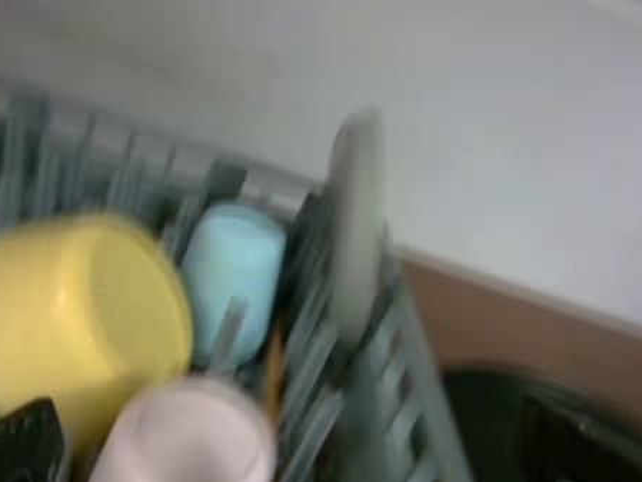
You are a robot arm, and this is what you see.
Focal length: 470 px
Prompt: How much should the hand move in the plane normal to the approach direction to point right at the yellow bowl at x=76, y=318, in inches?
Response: Left 3.4 in, down 1.3 in.

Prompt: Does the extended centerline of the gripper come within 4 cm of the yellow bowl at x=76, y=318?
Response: No.

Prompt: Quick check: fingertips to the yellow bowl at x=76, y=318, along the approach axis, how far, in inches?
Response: 3.4 in.

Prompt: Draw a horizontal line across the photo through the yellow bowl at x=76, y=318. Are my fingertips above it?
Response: No.

